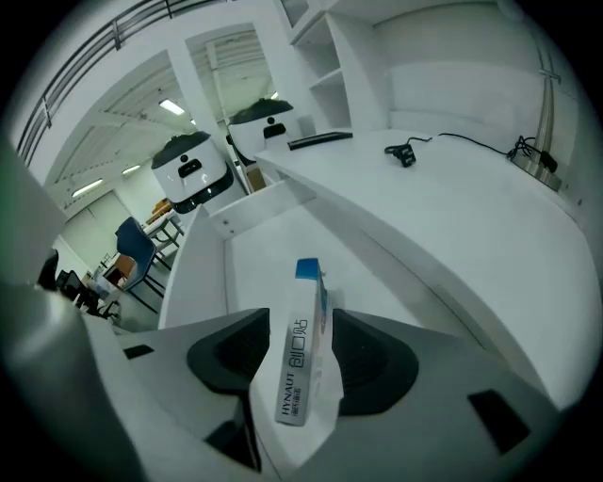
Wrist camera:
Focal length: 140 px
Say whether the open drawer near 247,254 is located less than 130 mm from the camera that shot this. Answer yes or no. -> No.
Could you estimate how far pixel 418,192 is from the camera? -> It's 111 mm away.
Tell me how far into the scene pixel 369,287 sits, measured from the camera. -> Looks like 183 mm.
